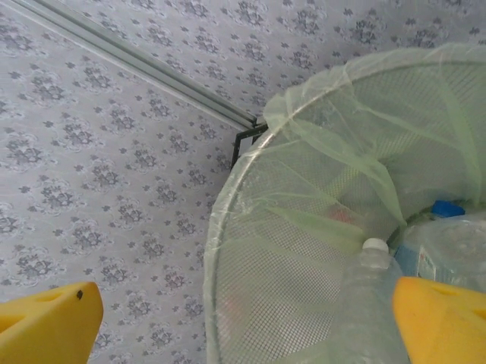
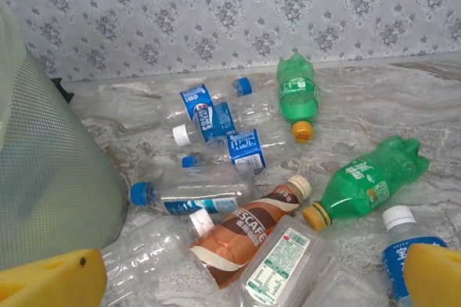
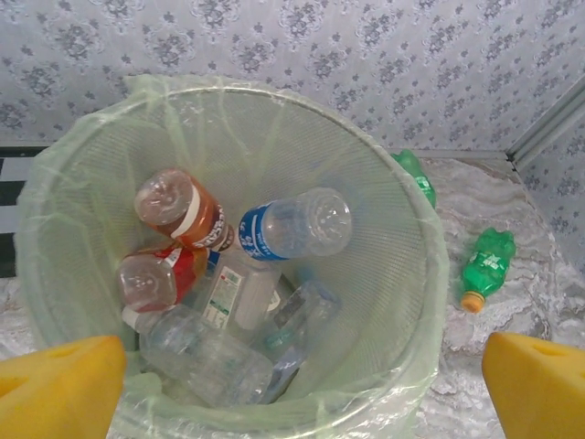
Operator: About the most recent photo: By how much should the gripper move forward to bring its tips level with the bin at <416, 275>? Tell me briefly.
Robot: Roughly 14.3 centimetres ahead of the tips.
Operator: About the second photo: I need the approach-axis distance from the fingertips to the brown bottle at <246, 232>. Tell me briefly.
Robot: I'd say 18.6 centimetres.
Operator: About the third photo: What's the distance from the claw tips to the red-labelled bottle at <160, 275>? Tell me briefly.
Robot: Something like 27.1 centimetres.
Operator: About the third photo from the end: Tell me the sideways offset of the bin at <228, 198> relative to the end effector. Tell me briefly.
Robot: Approximately 1.4 centimetres left.
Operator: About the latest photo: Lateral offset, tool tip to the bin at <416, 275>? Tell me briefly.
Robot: Something like 8.1 centimetres right.
